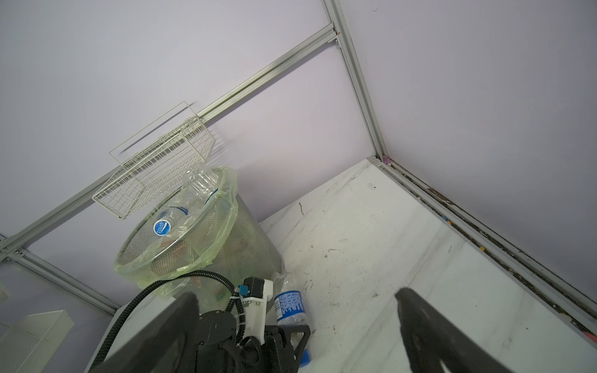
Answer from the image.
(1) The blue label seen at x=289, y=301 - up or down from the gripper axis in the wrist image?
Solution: down
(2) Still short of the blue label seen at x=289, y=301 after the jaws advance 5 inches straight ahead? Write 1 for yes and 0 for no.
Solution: 1
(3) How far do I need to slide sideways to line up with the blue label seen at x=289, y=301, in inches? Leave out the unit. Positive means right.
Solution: -0.3
